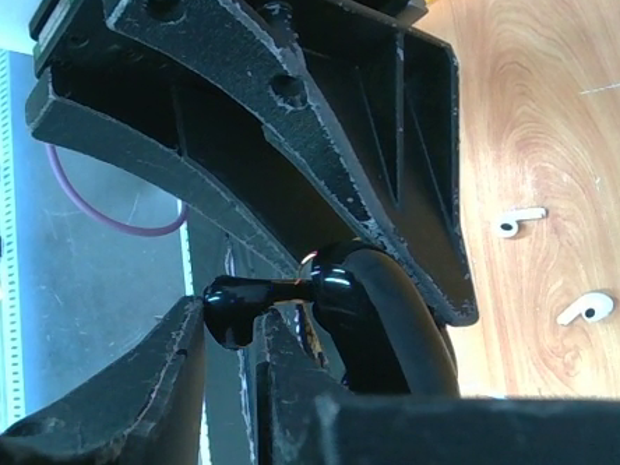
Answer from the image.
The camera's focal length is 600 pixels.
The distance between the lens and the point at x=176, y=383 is nine centimetres.
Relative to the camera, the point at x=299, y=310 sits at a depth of fourteen centimetres.
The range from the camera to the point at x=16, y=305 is seventy-seven centimetres.
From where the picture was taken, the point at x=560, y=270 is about thirty-seven centimetres away.
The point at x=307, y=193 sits eighteen centimetres from the camera.
